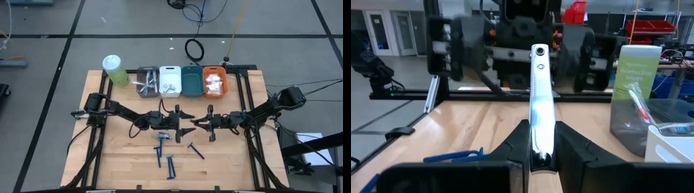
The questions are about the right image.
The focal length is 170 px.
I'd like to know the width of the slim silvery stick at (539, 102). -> About 1.5 centimetres
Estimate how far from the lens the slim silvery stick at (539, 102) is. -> About 10.9 centimetres
